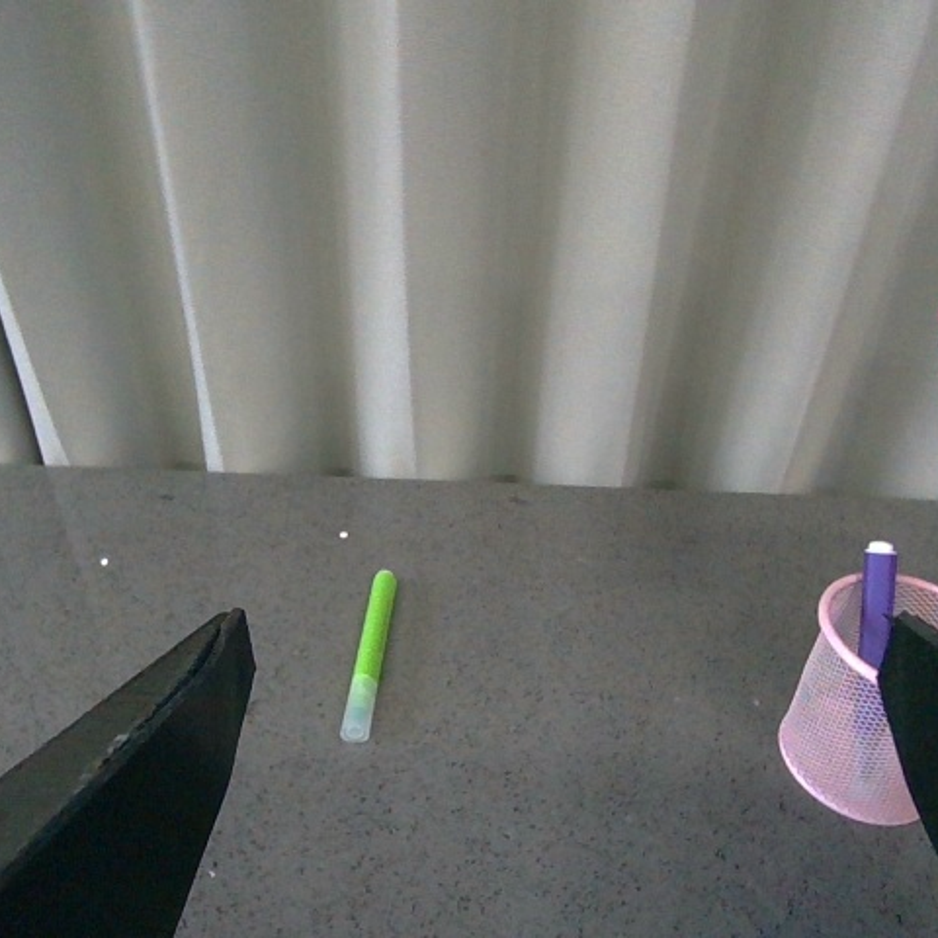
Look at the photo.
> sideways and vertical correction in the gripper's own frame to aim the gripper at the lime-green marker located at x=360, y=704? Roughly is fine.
Shift 8 centimetres left and 26 centimetres down.
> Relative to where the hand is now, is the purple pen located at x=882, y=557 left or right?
Right!
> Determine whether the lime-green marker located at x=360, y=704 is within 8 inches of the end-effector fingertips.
No.
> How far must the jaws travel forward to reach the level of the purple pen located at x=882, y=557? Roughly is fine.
Estimated 25 centimetres.
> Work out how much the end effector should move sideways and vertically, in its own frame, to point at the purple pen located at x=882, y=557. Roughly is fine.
Shift 19 centimetres right and 16 centimetres down.
